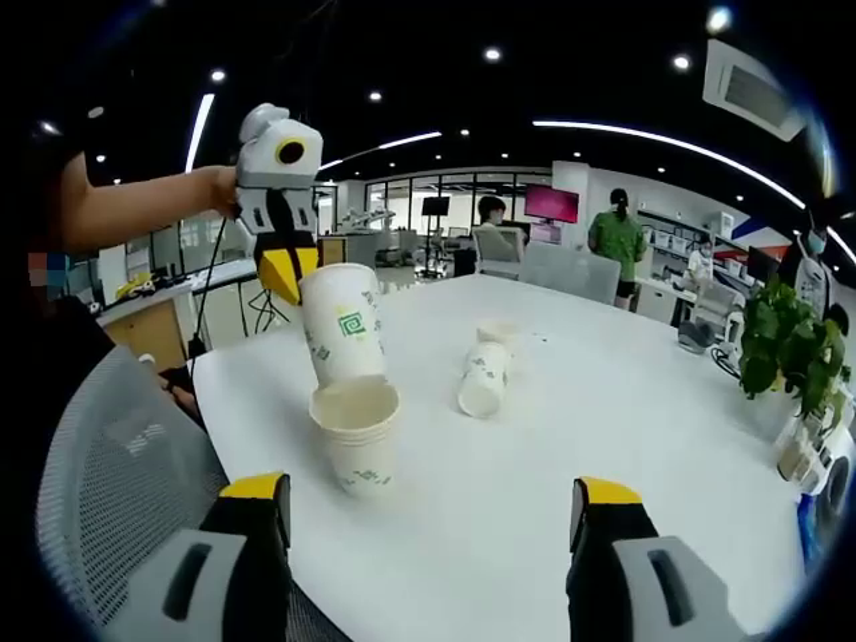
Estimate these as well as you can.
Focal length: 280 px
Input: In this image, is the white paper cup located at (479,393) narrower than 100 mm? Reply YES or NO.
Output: YES
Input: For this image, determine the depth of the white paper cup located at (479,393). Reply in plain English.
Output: The scene depth at the white paper cup located at (479,393) is 336 mm.
